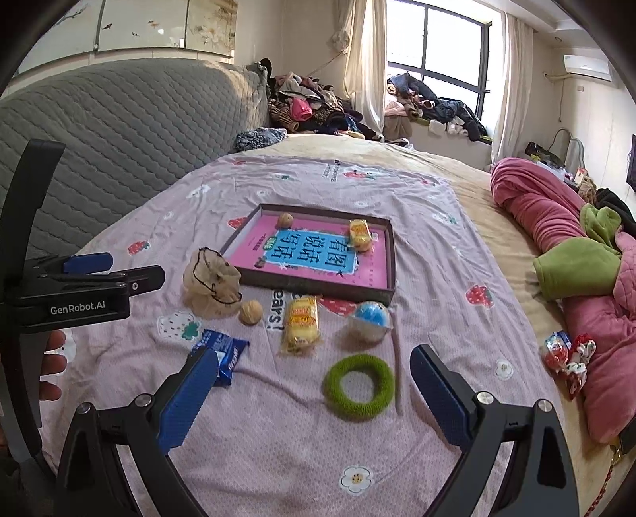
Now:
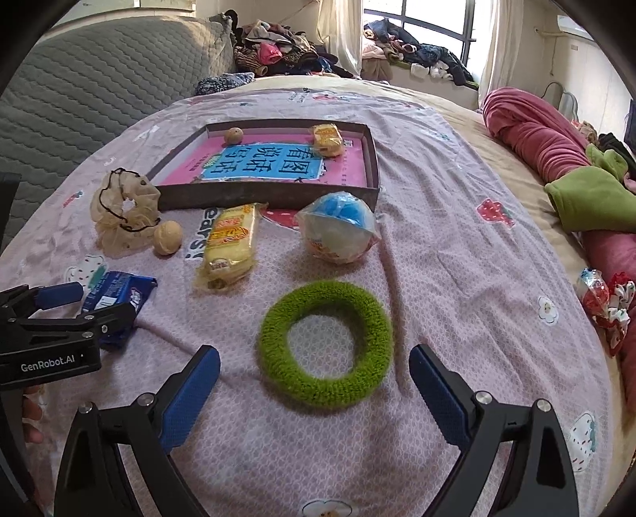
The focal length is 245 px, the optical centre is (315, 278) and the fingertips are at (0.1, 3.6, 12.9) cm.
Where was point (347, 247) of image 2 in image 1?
[374, 335]
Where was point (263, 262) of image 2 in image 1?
[322, 337]
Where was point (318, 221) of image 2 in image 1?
[360, 322]
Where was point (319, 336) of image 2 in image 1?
[356, 382]
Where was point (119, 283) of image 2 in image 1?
[224, 342]
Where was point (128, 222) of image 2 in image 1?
[218, 295]
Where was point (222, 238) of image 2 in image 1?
[299, 322]
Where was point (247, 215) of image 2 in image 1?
[312, 306]
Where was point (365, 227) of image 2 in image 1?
[385, 325]
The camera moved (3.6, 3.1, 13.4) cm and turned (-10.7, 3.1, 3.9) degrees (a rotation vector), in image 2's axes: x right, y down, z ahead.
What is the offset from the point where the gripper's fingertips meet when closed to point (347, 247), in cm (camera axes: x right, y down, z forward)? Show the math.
In image 1: (374, 335)
Lens distortion: too large to triangulate
Depth by eye ≈ 16.1 cm
Right of the camera = (x - centre x) * depth / focal length = (347 - 315) * 16.1 / 245 = 2.1 cm
Down from the camera = (y - centre y) * depth / focal length = (247 - 278) * 16.1 / 245 = -2.0 cm
Offset = (right, down, depth) - fingertips = (2.1, -2.0, 16.1) - (0.1, 3.6, 12.9) = (2.0, -5.6, 3.2) cm
Between the fingers? no
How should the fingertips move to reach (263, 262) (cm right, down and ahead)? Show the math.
In image 1: (322, 337)
Lens distortion: small
Corrected for the turn = (322, 337) rotated by (10.7, -3.1, -3.9) degrees = (311, 290)
Parallax in x = 311 - 263 = 48 px
Pixels from centre = 311 - 315 = -4 px
Depth = (focal length * move right - pixels from centre * move ahead) / parallax = (245 * 3.6 - (-4) * 13.4) / 48 = (882 - (-53.6)) / 48 = 935.6 / 48 = 19.5 cm
Right of the camera ≈ -4.3 cm
Down from the camera ≈ -1.3 cm
Offset = (right, down, depth) - fingertips = (-4.3, -1.3, 19.5) - (0.1, 3.6, 12.9) = (-4.4, -4.9, 6.6) cm
Between the fingers? no
